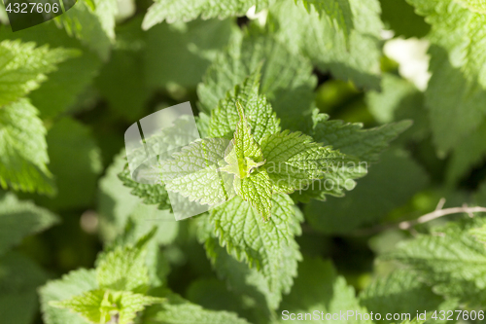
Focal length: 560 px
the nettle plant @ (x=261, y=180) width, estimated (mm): 90
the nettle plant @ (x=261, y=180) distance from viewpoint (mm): 211
